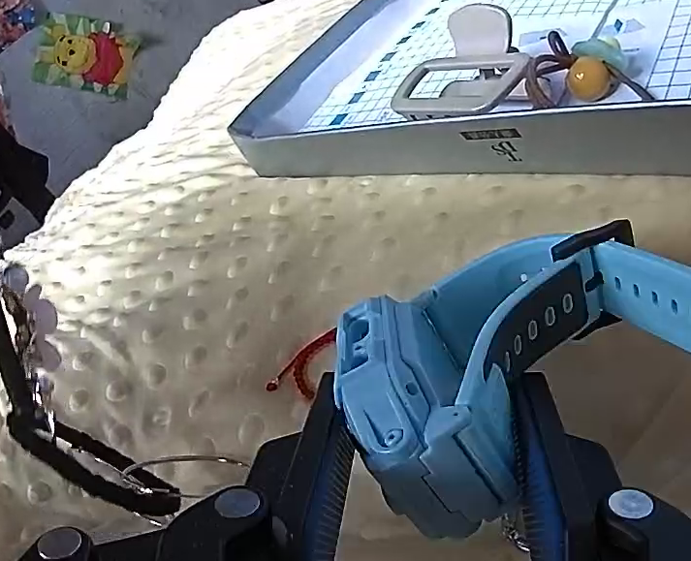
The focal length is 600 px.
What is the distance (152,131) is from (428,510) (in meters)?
0.632

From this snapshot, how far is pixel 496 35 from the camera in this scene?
0.218 meters

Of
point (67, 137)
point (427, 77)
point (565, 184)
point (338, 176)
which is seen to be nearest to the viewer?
point (565, 184)

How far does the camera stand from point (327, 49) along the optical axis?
1.231 feet

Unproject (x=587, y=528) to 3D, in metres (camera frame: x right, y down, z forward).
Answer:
(0.032, 0.035, 0.073)

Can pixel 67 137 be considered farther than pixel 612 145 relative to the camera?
Yes

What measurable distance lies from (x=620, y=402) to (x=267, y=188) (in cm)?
22.6

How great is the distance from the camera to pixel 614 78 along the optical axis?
0.680ft

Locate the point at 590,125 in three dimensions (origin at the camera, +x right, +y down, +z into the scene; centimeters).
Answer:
(7.5, -4.8, 16.8)

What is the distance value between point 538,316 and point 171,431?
157 mm

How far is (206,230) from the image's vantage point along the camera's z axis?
12.16 inches

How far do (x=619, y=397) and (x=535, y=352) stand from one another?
0.039 m

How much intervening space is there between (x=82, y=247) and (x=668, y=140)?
12.78 inches

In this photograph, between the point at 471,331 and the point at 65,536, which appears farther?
the point at 471,331

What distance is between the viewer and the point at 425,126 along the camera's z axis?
0.710 ft

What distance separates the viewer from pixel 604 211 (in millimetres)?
176

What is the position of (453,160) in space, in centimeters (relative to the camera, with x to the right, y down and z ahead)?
(4.1, -4.6, 22.3)

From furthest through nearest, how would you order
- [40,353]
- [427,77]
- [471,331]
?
[427,77] → [40,353] → [471,331]

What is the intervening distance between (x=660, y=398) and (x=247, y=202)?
235 millimetres

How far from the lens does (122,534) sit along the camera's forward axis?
0.630ft

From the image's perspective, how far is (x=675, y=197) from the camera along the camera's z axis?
16.2 centimetres

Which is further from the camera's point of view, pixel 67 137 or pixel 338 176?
pixel 67 137

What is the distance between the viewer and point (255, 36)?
63.4cm
